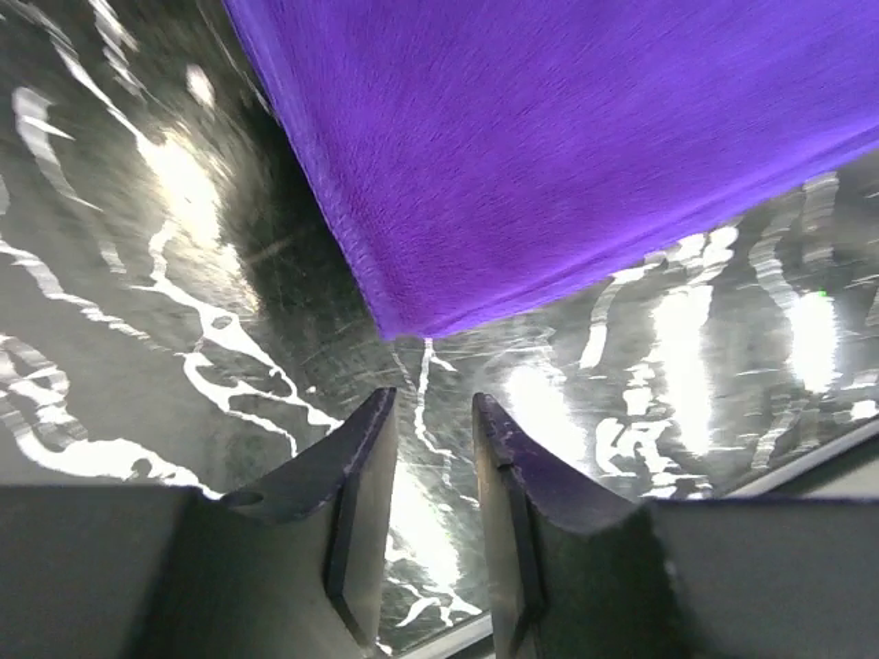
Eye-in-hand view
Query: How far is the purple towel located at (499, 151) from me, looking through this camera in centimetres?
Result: 14.0 cm
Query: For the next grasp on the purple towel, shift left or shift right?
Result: Right
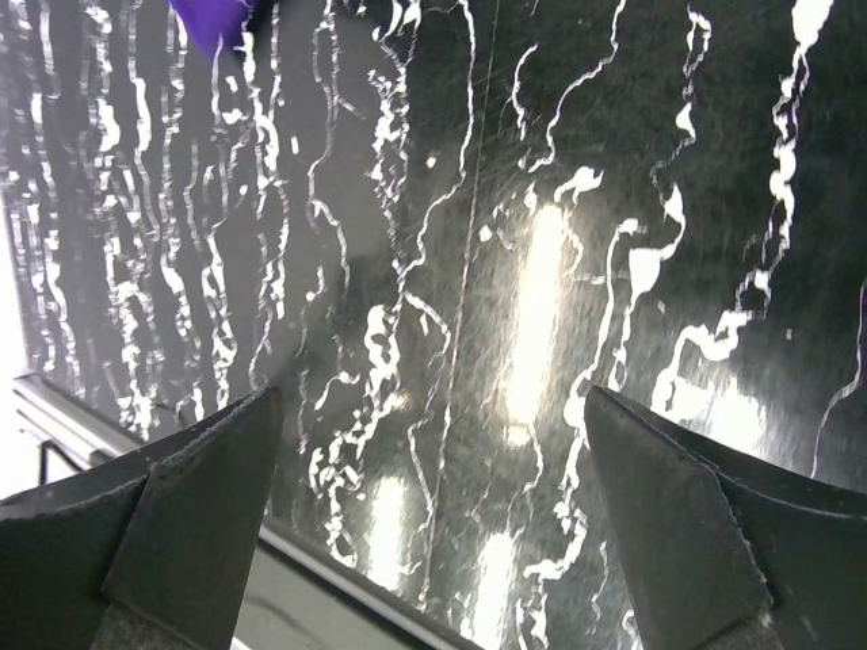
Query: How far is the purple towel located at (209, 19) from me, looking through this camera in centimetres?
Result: 34.4 cm
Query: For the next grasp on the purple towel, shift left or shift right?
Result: Left
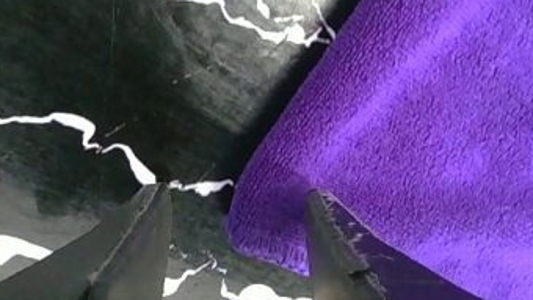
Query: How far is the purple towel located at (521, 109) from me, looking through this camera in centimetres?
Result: 15.4 cm
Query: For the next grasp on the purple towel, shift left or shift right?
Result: Right
